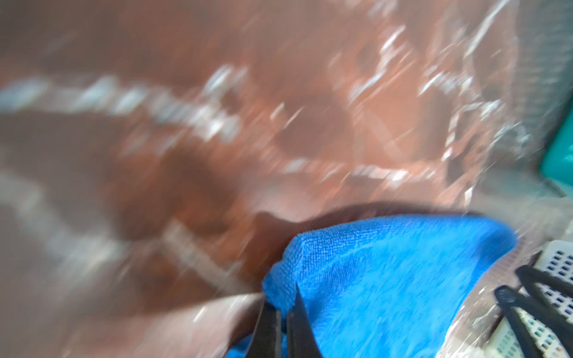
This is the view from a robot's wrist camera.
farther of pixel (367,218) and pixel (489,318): Pixel (489,318)
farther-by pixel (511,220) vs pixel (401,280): 97 mm
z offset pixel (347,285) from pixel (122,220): 55 mm
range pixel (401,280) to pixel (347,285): 61 mm
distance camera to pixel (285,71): 71 mm
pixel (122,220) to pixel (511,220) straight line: 379 mm
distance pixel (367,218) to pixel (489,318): 486 mm
